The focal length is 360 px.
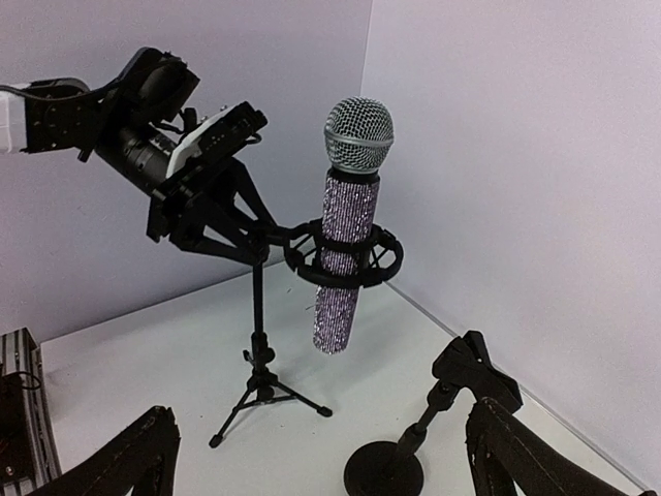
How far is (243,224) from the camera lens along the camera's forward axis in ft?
1.08

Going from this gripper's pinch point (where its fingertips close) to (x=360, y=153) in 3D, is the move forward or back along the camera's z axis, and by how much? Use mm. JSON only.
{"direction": "forward", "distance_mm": 144}

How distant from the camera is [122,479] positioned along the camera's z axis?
61 mm

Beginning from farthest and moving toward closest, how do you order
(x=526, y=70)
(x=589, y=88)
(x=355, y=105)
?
1. (x=526, y=70)
2. (x=589, y=88)
3. (x=355, y=105)

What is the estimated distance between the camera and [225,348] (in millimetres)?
579

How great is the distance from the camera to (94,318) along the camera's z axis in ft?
1.90

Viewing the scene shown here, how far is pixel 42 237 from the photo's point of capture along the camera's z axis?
0.45 metres

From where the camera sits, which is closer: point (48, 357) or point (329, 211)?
point (329, 211)

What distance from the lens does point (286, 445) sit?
444 mm

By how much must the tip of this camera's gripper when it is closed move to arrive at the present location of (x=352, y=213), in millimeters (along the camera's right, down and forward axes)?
(23, -79, 172)

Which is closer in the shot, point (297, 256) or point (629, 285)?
point (297, 256)

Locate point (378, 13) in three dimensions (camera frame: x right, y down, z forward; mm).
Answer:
(111, -471, 602)

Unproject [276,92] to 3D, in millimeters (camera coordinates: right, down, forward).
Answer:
(-84, -281, 595)

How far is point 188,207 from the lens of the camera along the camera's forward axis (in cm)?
26.8

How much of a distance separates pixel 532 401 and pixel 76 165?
0.86m

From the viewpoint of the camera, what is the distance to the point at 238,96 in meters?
0.56

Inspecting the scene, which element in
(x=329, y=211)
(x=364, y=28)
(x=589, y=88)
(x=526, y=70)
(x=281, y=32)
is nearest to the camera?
(x=329, y=211)

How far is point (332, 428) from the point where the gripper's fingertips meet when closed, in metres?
0.44

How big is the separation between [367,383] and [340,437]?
4.37 inches

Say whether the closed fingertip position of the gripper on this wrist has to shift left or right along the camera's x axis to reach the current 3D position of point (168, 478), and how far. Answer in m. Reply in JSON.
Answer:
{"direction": "left", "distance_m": 0.044}

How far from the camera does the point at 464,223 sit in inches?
23.87

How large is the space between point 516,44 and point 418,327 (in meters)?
0.54

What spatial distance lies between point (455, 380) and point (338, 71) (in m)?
0.61

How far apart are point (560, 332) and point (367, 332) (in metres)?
0.35

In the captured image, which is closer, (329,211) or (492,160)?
(329,211)

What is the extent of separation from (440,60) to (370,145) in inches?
17.16

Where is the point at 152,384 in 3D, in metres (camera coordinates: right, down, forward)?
(-0.271, 0.216, 0.492)
